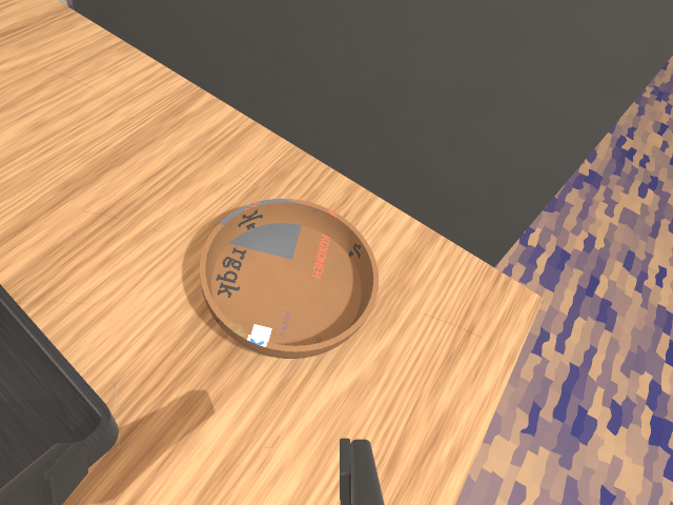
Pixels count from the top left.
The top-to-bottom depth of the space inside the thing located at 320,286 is 1.3 centimetres.
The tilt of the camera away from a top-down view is 36 degrees.
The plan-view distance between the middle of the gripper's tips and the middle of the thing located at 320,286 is 9.4 centimetres.
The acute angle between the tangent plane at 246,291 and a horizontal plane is 0 degrees.
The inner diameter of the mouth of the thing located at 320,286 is 7.4 centimetres.
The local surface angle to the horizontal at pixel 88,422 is 0 degrees.
